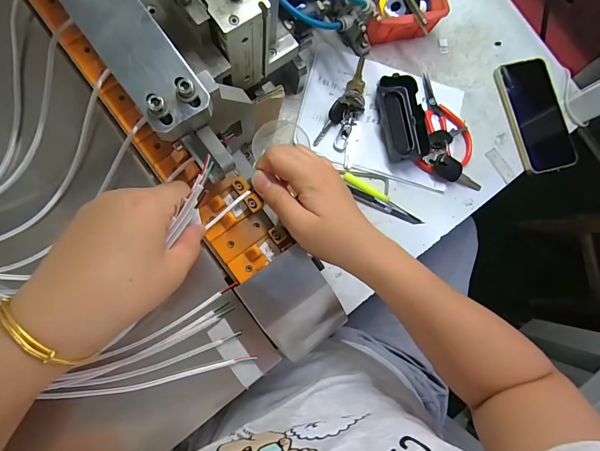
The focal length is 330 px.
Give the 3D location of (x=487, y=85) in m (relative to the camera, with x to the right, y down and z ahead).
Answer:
(0.265, -0.198, 0.474)

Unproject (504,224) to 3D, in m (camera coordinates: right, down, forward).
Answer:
(0.852, -0.003, 1.397)

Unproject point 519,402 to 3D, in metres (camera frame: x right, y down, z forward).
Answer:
(0.176, 0.141, 0.268)

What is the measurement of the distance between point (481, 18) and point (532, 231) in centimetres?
106.2

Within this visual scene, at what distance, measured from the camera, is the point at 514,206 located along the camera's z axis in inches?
52.70

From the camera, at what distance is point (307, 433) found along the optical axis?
230mm

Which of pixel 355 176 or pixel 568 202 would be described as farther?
pixel 568 202

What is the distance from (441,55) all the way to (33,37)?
0.473 metres

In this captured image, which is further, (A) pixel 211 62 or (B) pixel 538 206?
(B) pixel 538 206

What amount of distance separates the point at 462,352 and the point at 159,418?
13.16 inches

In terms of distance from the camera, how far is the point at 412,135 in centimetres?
43.8

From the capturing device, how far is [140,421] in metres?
0.372

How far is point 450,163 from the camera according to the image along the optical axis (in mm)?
427

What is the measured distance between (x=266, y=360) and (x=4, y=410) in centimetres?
16.5

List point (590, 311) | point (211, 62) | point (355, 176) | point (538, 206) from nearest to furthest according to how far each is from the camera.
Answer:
point (211, 62) < point (355, 176) < point (590, 311) < point (538, 206)

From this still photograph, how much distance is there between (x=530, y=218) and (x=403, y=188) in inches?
44.55

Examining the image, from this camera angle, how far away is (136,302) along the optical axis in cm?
18.5

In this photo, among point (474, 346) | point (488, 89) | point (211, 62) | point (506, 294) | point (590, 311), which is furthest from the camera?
point (506, 294)

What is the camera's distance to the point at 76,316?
0.565 feet

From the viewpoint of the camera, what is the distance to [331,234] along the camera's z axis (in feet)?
0.831

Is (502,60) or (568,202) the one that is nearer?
(502,60)

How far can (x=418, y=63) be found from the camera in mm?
463

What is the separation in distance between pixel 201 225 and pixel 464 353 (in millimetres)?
246
